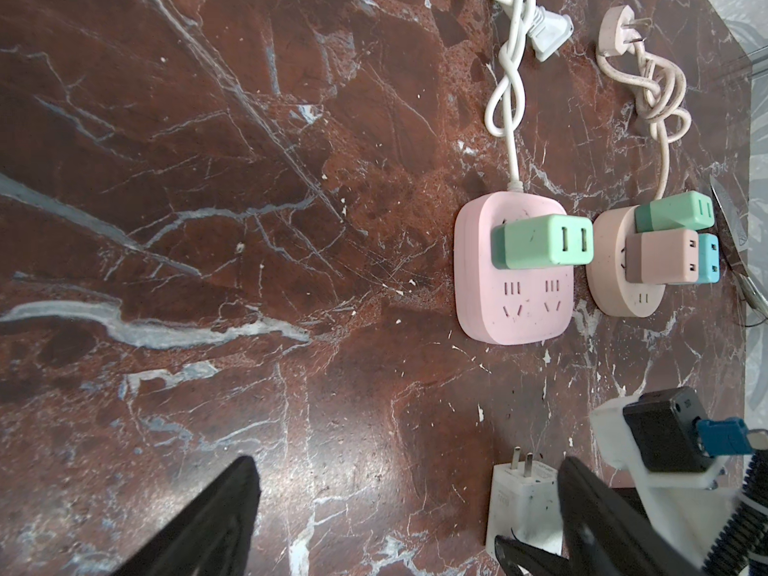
Operator: Am I supposed to move up or down in my camera frame to point at the green plug at (681,211)? Answer in a sentence.
Robot: In the camera picture, the vertical way to aim at the green plug at (681,211) is up.
Operator: Left or right: which way must the jaws travel to line up with the pink socket block at (515,305)? Answer in a sentence.
Robot: Horizontally, the pink socket block at (515,305) is offset from the gripper to the right.
Operator: How far is the green plug at (681,211) in front of your fingers, counting only the gripper's forward direction? Round it. Answer in a sentence.
Robot: The axial distance from the jaws to the green plug at (681,211) is 21cm.
Operator: In which lateral direction, left or right, does the green plug at (681,211) sit relative to the gripper? Answer in a sentence.
Robot: To center on the green plug at (681,211), the arm must translate right.
